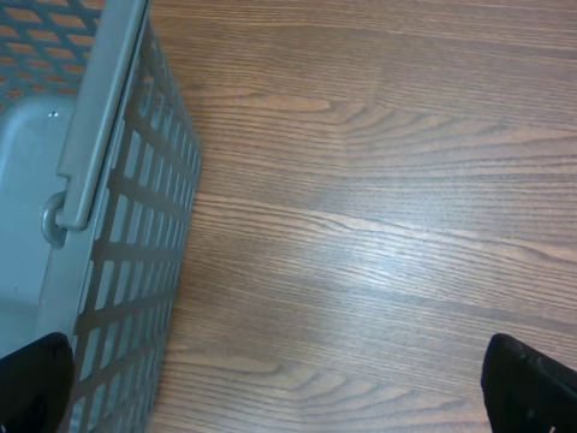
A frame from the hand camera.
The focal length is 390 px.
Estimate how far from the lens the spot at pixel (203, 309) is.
41 cm
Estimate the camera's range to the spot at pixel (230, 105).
43 cm
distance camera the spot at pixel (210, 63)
44 cm
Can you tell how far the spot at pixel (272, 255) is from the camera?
41 cm
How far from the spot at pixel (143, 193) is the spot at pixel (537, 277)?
38 cm
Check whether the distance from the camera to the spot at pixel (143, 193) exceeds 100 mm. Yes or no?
yes
